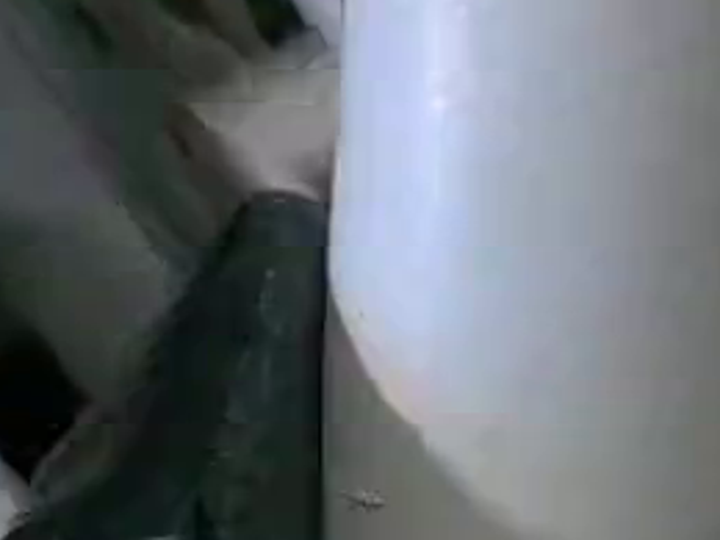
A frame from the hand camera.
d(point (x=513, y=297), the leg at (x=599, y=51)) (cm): 1.9
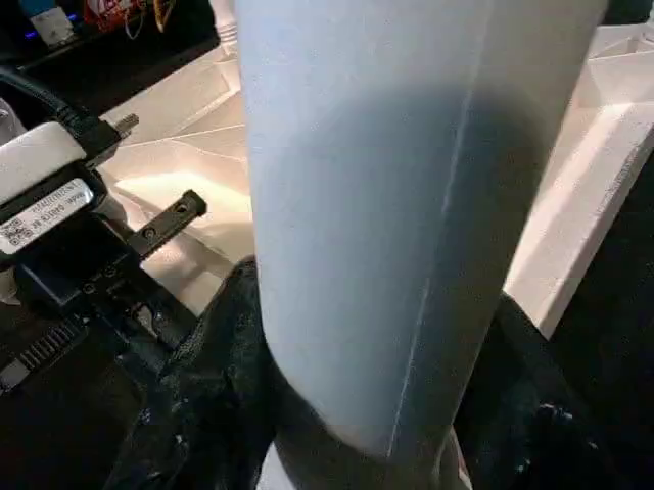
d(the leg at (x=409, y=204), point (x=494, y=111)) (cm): 1.3
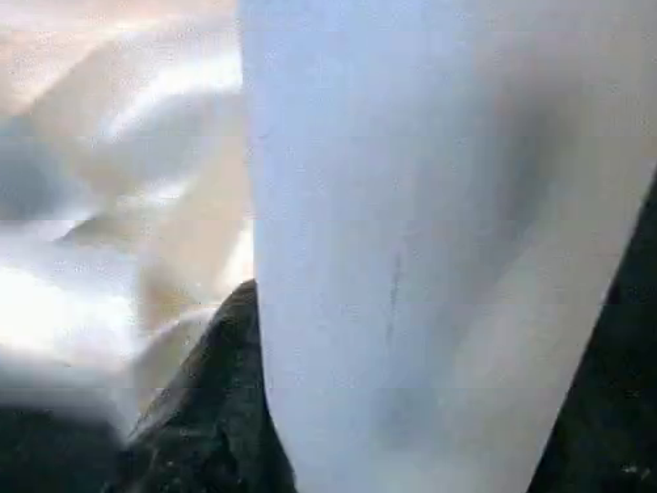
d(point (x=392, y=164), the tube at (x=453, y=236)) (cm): 0.9
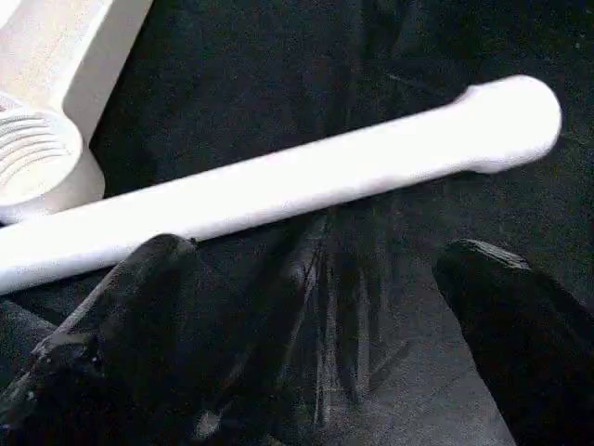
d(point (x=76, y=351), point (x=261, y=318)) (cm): 11.2
